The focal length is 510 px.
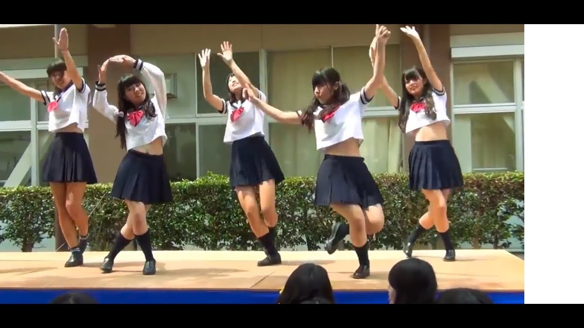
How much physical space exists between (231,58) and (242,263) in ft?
4.75

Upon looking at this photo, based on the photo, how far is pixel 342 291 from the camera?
9.21 feet

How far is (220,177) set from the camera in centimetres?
460

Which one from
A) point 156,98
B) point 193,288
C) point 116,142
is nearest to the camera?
point 193,288

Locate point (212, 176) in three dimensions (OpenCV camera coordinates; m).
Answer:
(-0.71, 0.11, 4.58)

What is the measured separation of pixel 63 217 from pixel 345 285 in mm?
2163

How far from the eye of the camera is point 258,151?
361 centimetres

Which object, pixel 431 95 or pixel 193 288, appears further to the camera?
pixel 431 95

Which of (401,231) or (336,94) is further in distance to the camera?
(401,231)

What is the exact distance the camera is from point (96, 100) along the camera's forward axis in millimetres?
3400

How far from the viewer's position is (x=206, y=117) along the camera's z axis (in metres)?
4.40

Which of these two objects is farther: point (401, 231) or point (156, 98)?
point (401, 231)

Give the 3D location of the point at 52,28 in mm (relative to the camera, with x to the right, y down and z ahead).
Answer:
(-1882, -1064, 4031)

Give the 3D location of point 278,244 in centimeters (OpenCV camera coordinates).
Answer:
(-12, 70, 445)

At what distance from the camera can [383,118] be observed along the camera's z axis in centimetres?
445

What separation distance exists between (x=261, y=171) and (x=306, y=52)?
1309 mm

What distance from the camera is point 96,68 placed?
416cm

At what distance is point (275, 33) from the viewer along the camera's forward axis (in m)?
4.18

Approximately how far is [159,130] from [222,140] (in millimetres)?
1114

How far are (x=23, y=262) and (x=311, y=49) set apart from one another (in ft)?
9.27

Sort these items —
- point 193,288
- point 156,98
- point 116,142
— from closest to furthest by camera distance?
point 193,288 < point 156,98 < point 116,142

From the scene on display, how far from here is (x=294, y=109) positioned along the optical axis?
4.34 metres

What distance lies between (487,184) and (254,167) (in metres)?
2.15
